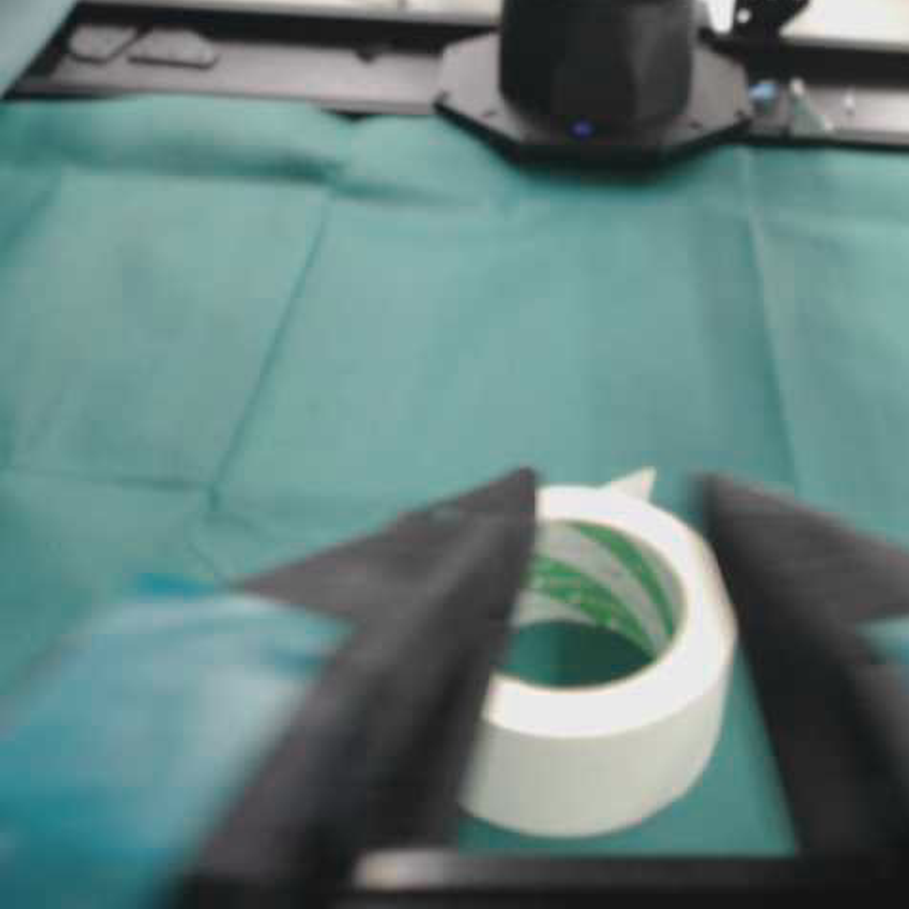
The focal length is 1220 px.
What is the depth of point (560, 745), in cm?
33.0
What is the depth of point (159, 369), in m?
0.528
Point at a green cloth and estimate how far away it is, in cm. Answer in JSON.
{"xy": [291, 321], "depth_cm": 56.3}
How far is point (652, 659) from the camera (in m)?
0.408
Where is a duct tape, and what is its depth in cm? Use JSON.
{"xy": [583, 761], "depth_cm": 33.5}
